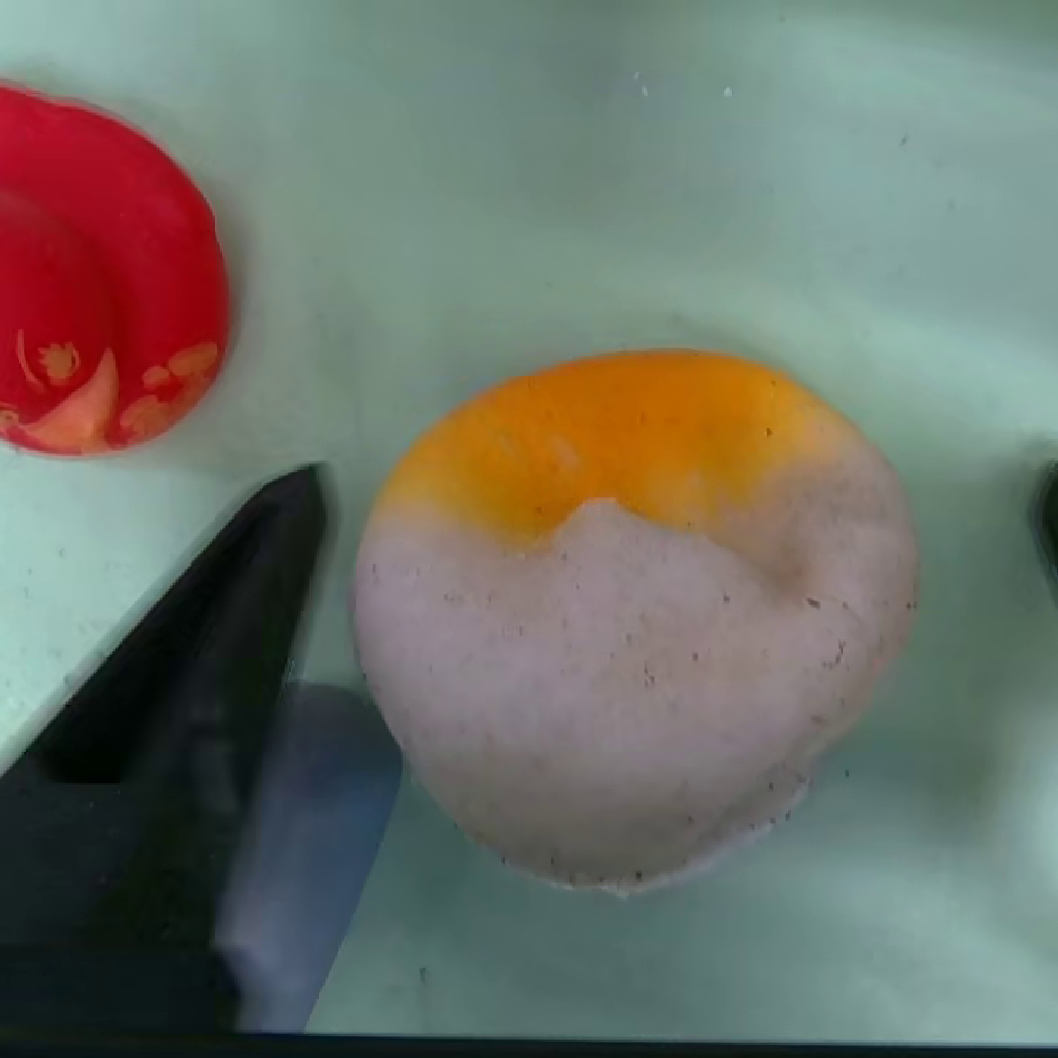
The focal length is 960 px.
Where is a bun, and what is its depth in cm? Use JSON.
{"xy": [635, 619], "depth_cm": 9.6}
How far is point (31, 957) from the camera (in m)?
0.06
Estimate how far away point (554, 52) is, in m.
0.14
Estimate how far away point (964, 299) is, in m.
0.14
